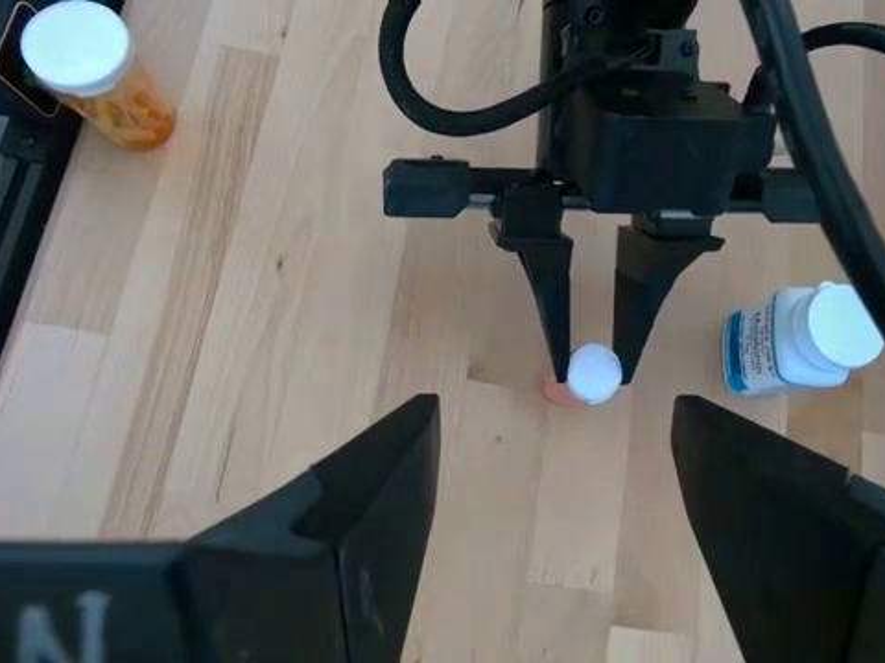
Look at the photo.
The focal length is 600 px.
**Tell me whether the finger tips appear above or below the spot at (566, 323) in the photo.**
In the photo, the finger tips are below the spot at (566, 323).

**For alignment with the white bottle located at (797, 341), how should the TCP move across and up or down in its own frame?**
It's 5.2 in right and 1.9 in down in the gripper's frame.

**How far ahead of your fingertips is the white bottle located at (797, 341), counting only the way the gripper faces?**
6.3 in more.

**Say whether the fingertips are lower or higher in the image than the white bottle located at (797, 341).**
In the image, the fingertips appear lower than the white bottle located at (797, 341).

